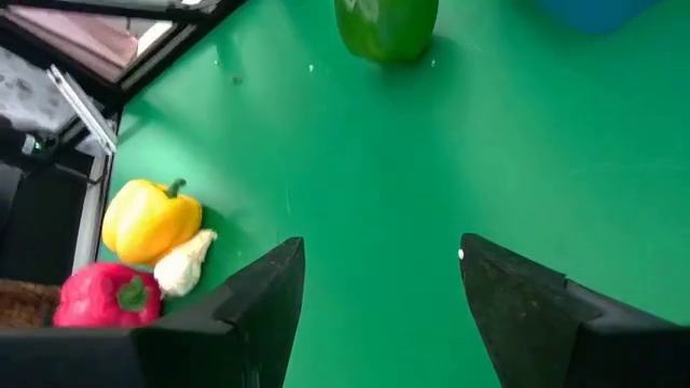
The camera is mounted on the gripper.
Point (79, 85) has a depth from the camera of 563 millimeters.
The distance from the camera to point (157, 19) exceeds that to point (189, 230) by 210 millimeters.
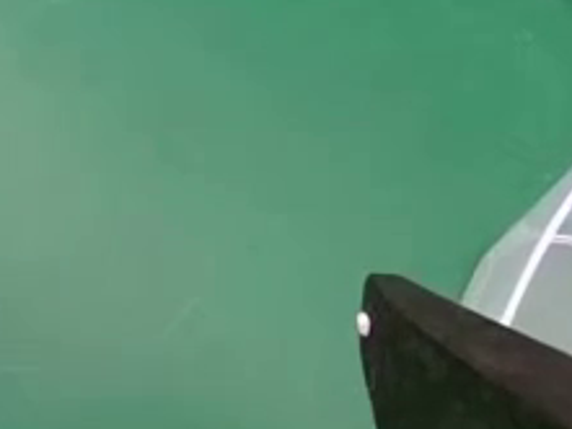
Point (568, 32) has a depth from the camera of 268 millimeters.
